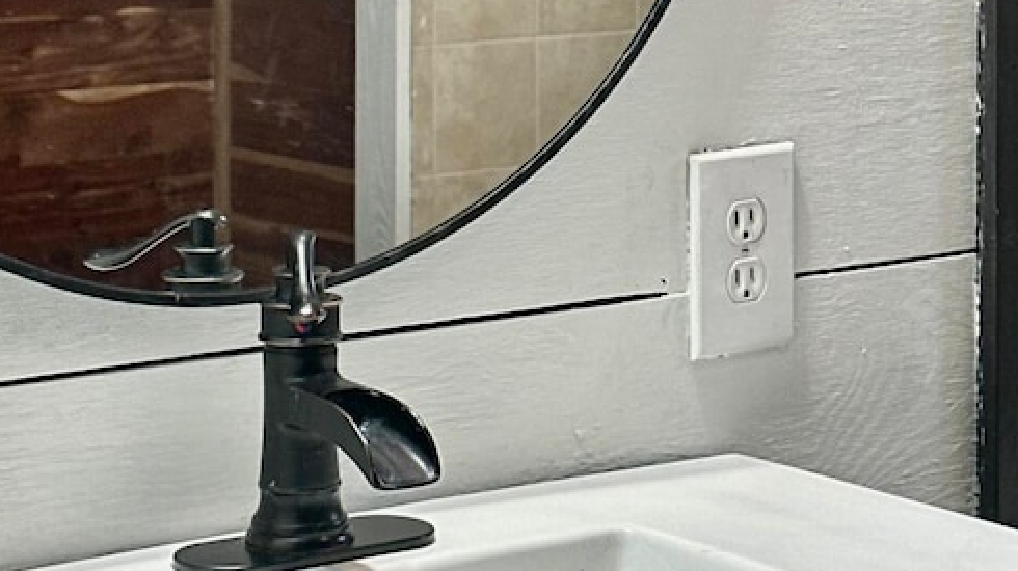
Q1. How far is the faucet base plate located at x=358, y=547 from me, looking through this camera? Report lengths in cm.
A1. Roughly 188.7 cm.

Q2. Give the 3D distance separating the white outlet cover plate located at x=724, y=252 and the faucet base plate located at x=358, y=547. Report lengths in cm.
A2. Around 34.2 cm.

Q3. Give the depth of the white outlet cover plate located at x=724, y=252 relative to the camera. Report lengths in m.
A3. About 2.122 m from the camera.

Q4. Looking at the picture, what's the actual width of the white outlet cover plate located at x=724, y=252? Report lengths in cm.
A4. That'd be about 5.9 cm.

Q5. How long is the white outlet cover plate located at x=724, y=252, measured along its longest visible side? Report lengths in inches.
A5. I'd put the white outlet cover plate located at x=724, y=252 at 4.7 in.

